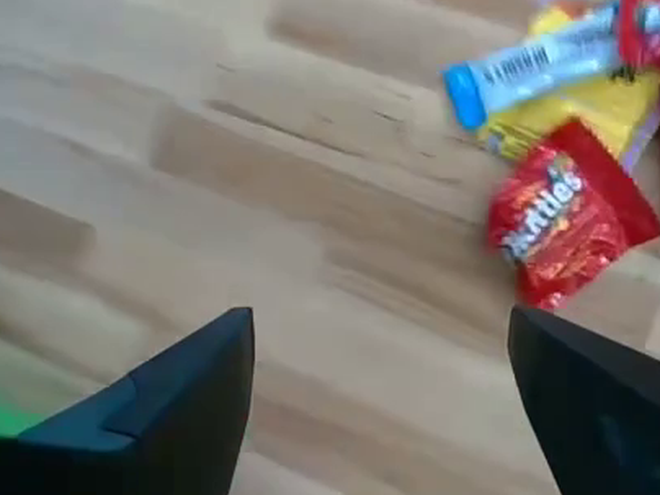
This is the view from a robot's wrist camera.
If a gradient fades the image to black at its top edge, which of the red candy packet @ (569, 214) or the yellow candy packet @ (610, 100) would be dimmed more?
The yellow candy packet.

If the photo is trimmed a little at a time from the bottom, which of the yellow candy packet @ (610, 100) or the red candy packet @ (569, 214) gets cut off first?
The red candy packet.

